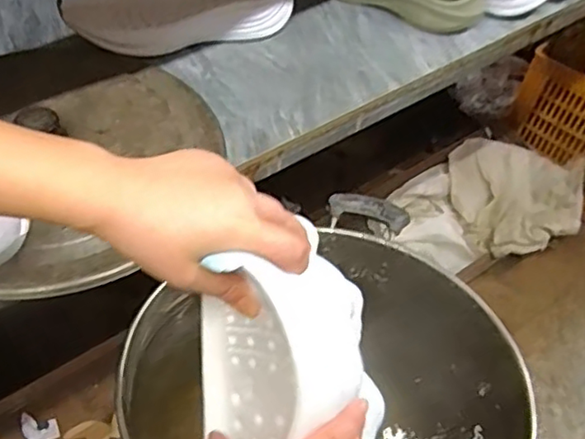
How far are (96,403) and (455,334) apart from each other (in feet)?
3.468

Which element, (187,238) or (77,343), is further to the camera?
(77,343)

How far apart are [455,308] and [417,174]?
1297 millimetres

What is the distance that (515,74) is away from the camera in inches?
85.08

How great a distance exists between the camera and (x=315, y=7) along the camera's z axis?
928mm

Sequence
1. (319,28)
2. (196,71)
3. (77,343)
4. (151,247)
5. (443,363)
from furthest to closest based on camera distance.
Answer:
1. (77,343)
2. (319,28)
3. (196,71)
4. (443,363)
5. (151,247)

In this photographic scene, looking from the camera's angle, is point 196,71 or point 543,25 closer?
point 196,71

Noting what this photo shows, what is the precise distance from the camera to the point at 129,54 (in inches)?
31.44

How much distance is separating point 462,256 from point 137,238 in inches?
63.41

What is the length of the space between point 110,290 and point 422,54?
3.398 feet

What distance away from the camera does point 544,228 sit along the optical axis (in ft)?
6.085

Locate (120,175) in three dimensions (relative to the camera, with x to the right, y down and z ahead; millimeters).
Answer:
(-97, -25, 340)

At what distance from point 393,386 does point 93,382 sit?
95.9cm

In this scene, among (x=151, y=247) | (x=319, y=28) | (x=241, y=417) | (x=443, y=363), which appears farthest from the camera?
(x=319, y=28)

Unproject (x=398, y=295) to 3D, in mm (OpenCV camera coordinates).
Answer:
(121, 91, 742)

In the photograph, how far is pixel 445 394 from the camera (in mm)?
694

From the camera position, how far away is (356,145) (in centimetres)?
215.1

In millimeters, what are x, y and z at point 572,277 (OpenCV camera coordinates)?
(796, 177, 1916)

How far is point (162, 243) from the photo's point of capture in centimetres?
33.9

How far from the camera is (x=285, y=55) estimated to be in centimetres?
84.8

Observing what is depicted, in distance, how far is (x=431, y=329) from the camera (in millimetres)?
715

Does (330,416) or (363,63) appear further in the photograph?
(363,63)

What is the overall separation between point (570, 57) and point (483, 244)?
58.4cm
